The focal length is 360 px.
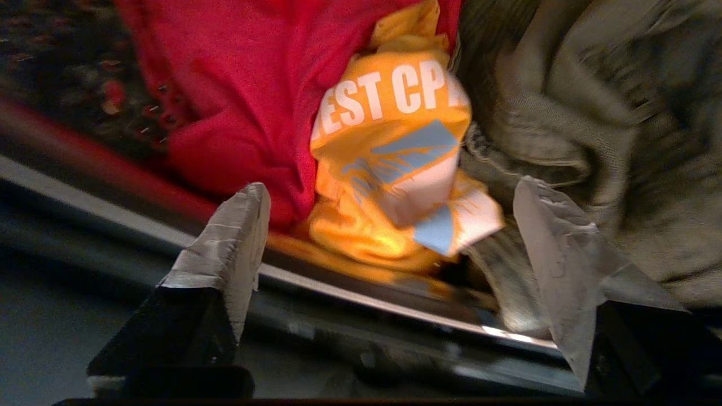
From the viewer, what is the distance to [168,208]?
0.533ft

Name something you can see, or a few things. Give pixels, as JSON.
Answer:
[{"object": "red garment", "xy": [247, 90]}, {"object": "orange garment", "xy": [395, 152]}]
